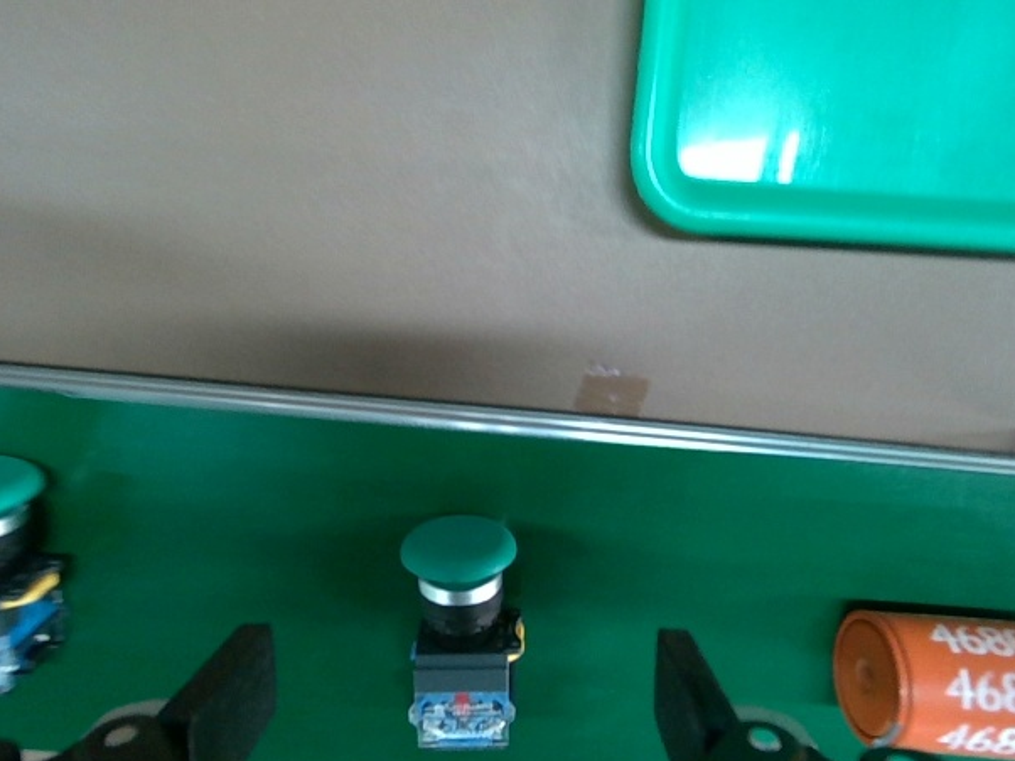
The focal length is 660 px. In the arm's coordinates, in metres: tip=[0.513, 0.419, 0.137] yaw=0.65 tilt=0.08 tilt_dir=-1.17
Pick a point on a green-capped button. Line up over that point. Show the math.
Green-capped button: pixel (459, 552)
Spot straight below the gripper: (483, 550)
Gap right in the image ≈ -0.009 m
Gap up in the image ≈ -0.002 m
Image right, in the arm's axes = (cos(yaw), sin(yaw)) = (cos(0.65), sin(0.65)) = (0.796, 0.605)
Image up, in the arm's axes = (-sin(yaw), cos(yaw)) = (-0.605, 0.796)
Move = gap right × image right + gap up × image up = -0.009 × (0.796, 0.605) + (-0.002) × (-0.605, 0.796) = (-0.006, -0.007) m
Goal = tip + move = (0.513, 0.419) + (-0.006, -0.007) = (0.507, 0.412) m
Distance to move = √((-0.006)² + (-0.007)²) = 0.009 m
Lined up already (within 0.02 m)? 0.009 < 0.02, so yes
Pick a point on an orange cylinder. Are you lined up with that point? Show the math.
Orange cylinder: pixel (945, 684)
Spot straight below the gripper: (483, 550)
Gap right in the image ≈ 0.149 m
Gap up in the image ≈ -0.039 m
Image right, in the arm's axes = (cos(yaw), sin(yaw)) = (cos(0.65), sin(0.65)) = (0.796, 0.605)
Image up, in the arm's axes = (-sin(yaw), cos(yaw)) = (-0.605, 0.796)
Move = gap right × image right + gap up × image up = 0.149 × (0.796, 0.605) + (-0.039) × (-0.605, 0.796) = (0.142, 0.059) m
Goal = tip + move = (0.513, 0.419) + (0.142, 0.059) = (0.655, 0.478) m
Distance to move = √(0.142² + 0.059²) = 0.154 m
Lined up (within 0.02 m)? 0.154 ≥ 0.02, so no
